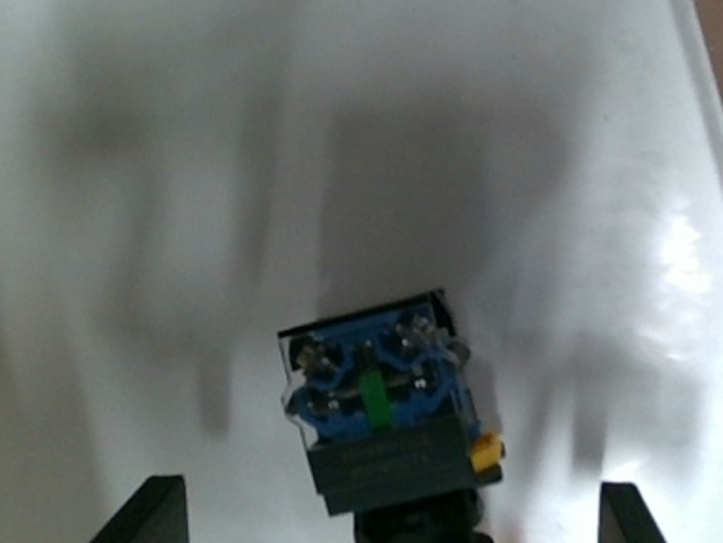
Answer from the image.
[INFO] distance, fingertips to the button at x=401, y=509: 0.008 m
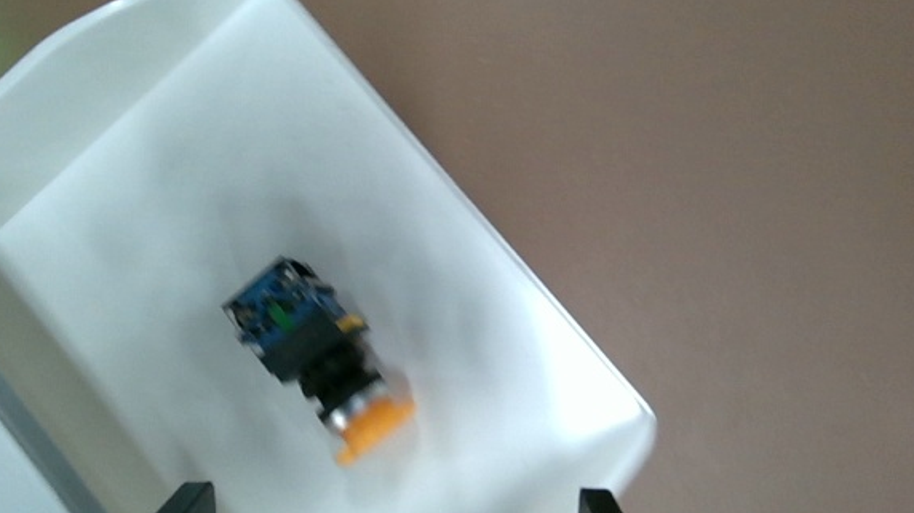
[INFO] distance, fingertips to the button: 0.096 m
